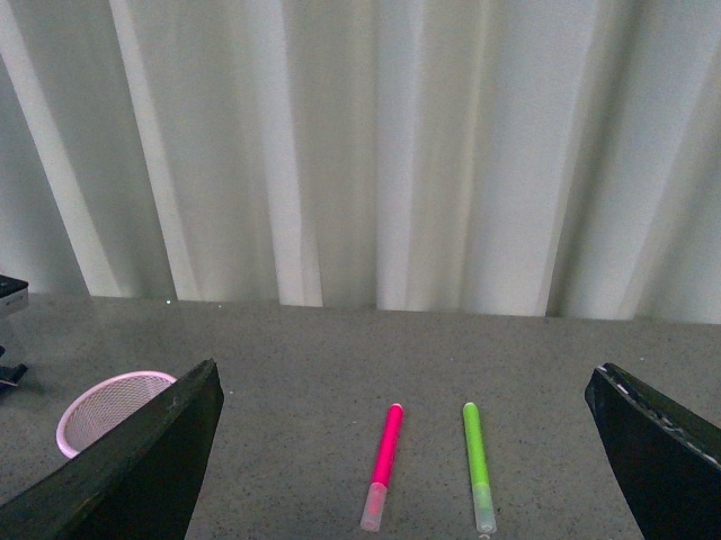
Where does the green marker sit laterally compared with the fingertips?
Probably 10.2 centimeters to the right.
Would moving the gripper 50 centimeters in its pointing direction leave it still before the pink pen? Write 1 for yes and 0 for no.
0
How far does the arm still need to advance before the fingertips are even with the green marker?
Close to 23.9 centimeters.
